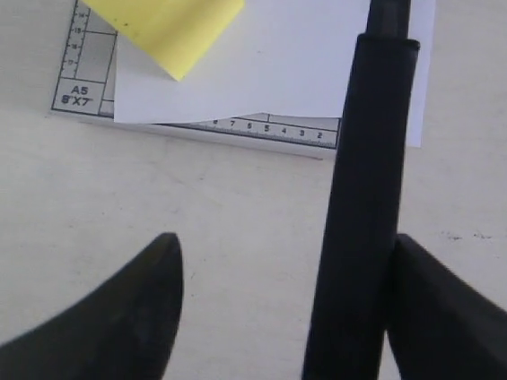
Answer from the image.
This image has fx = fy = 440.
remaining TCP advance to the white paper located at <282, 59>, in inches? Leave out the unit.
5.9

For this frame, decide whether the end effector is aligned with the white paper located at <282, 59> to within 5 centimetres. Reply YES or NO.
YES

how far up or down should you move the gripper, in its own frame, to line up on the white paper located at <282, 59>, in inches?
up by 1.3

